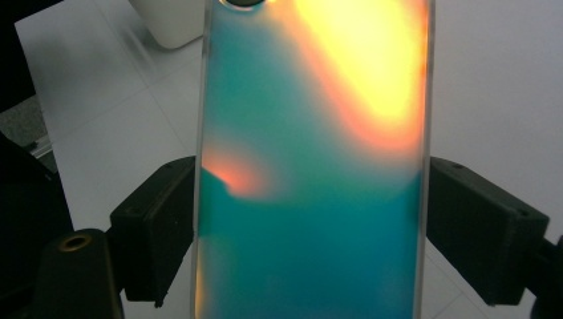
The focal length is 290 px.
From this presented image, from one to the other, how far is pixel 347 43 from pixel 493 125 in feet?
0.655

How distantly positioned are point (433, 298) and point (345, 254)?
0.130 metres

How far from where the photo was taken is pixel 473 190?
2.77 inches

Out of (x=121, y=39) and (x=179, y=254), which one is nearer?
(x=179, y=254)

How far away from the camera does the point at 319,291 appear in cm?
8.0

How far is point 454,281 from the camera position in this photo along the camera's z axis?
6.83 inches

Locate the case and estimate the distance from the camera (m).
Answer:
(312, 173), 0.079 m

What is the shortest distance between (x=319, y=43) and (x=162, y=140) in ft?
0.714

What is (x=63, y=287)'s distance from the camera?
1.91 inches

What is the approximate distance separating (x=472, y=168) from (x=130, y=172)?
0.272m

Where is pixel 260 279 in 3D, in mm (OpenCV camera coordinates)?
(-6, 34, 80)

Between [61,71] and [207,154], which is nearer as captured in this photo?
[207,154]

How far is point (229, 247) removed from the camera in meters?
0.080

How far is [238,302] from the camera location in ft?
0.264

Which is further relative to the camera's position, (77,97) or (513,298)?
(77,97)

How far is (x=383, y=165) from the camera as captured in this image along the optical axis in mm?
78

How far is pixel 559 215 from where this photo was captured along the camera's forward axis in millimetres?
181

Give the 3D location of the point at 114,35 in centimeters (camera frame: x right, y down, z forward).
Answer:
(-20.5, -15.3, 35.3)
